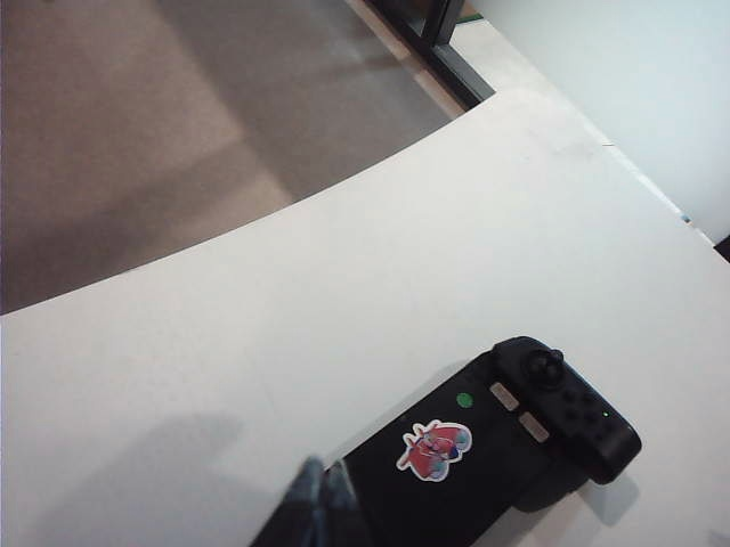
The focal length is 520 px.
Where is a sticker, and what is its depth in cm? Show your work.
Position in the image: (434, 448)
Edge pixels: (426, 481), (442, 422)
Apparent size = sqrt((442 - 426)^2 + (481 - 422)^2) = 61 px
Real size ≈ 3.6 cm
Depth = focal length * real size / apparent size = 520 * 3.6 / 61 = 30.7 cm
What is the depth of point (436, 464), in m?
0.305
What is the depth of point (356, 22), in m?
1.566
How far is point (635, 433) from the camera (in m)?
0.333
